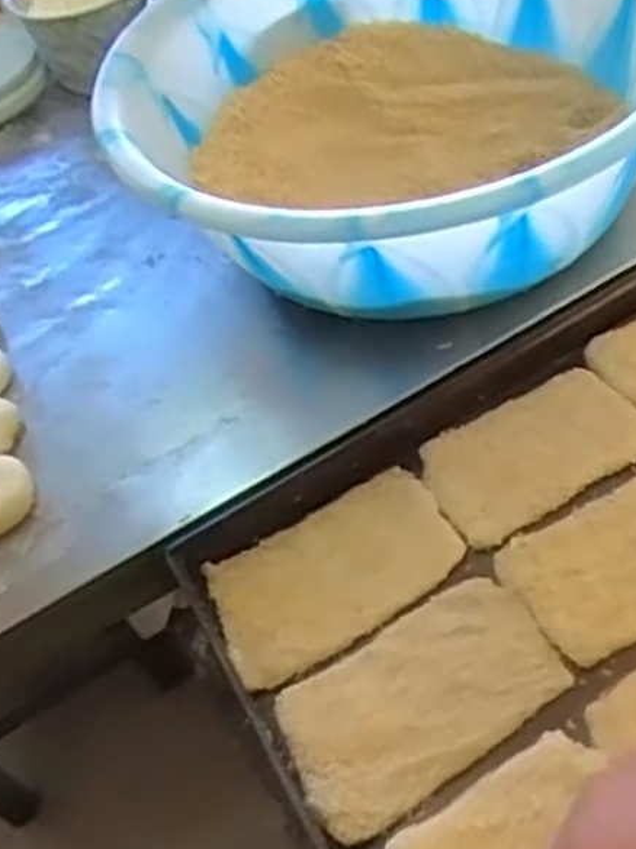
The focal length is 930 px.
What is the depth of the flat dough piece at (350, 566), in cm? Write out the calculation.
Edge pixels: (225, 644), (452, 526)
Real span ≈ 15.3 cm
Apparent span = √((452 − 225)² + (644 − 526)²) = 256 px
Distance = focal length × real span ÷ apparent span = 930 × 15.3 ÷ 256 = 55.6 cm
